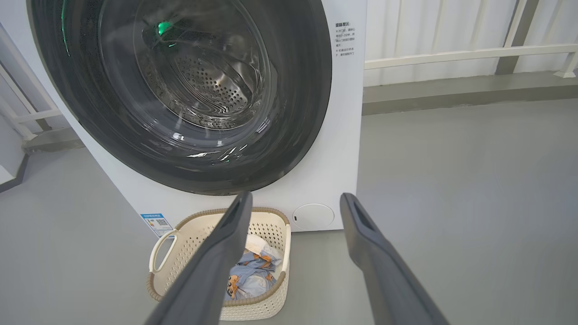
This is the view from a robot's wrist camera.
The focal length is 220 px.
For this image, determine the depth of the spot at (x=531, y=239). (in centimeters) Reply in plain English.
Approximately 48.6 centimeters.

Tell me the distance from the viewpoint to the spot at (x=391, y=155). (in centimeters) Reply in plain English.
The camera is 82.9 centimeters from the spot at (x=391, y=155).

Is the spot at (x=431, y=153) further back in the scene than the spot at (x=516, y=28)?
no

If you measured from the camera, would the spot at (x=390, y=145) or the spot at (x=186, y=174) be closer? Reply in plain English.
The spot at (x=186, y=174) is in front.

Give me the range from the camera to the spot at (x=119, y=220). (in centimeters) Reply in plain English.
The camera is 73.4 centimeters from the spot at (x=119, y=220).

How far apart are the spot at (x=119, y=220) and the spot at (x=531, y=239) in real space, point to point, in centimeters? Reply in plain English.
Roughly 115.3 centimeters in a straight line.

